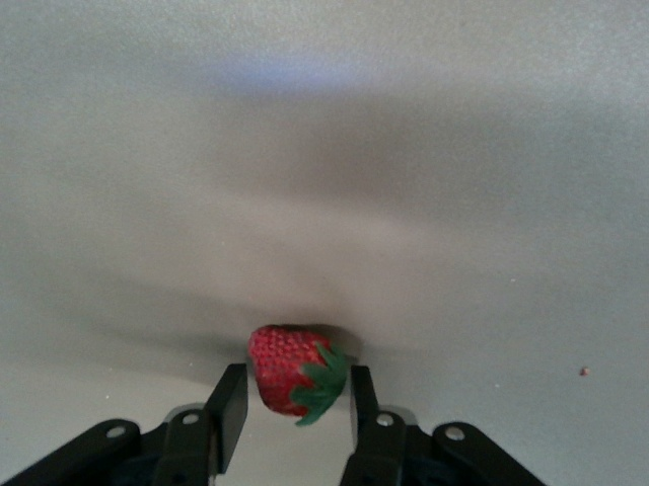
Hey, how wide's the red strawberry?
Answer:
1.5 in
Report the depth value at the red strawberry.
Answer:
5.3 in
